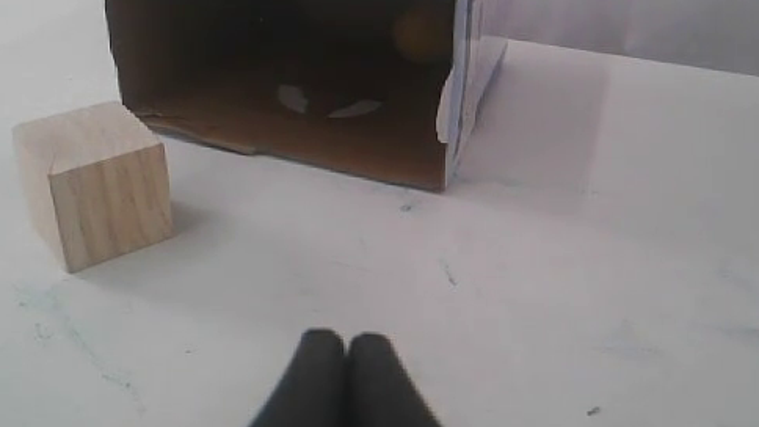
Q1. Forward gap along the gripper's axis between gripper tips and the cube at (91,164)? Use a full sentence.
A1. Depth-wise, along the approach, the cube at (91,164) lies in front of the fingers by 26.1 cm.

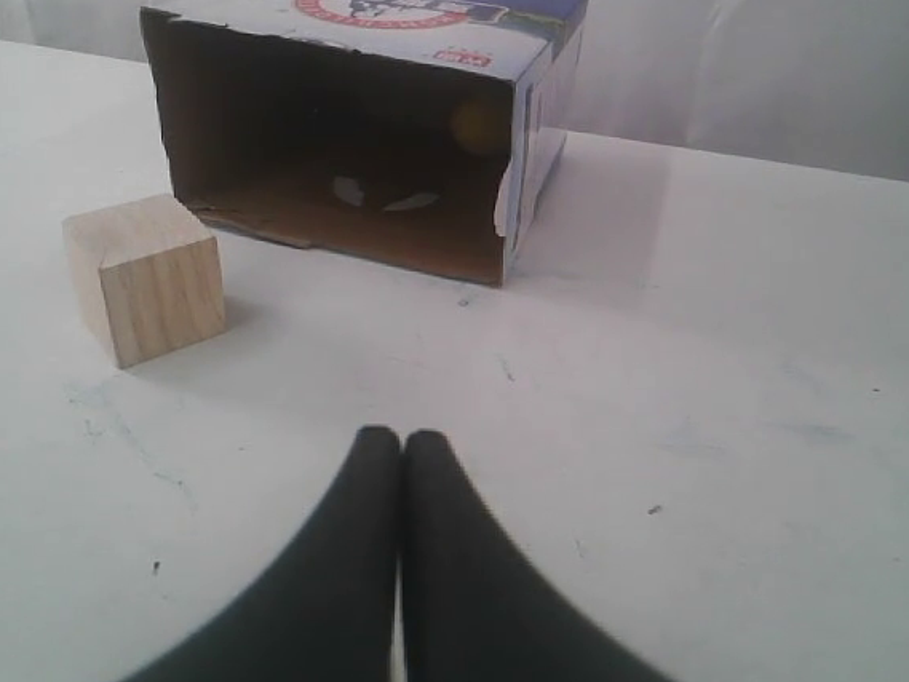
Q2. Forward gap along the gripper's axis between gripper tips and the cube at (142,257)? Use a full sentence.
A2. Depth-wise, along the approach, the cube at (142,257) lies in front of the fingers by 26.1 cm.

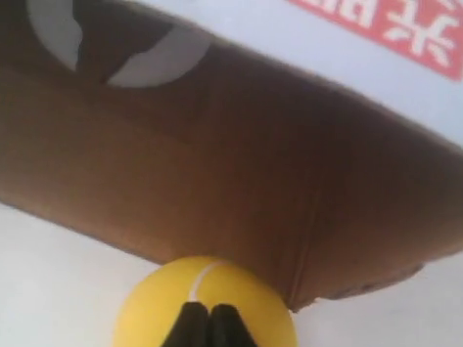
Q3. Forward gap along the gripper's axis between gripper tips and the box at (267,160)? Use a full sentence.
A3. Depth-wise, along the approach, the box at (267,160) lies in front of the fingers by 9.9 cm.

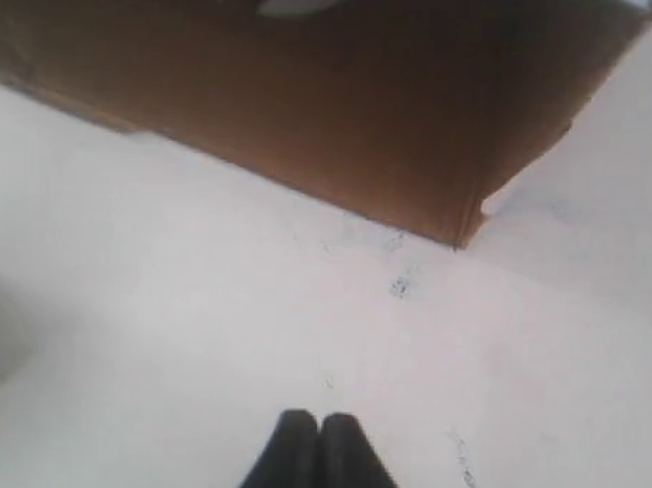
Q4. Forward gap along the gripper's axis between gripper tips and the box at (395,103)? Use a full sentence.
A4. Depth-wise, along the approach, the box at (395,103) lies in front of the fingers by 17.9 cm.

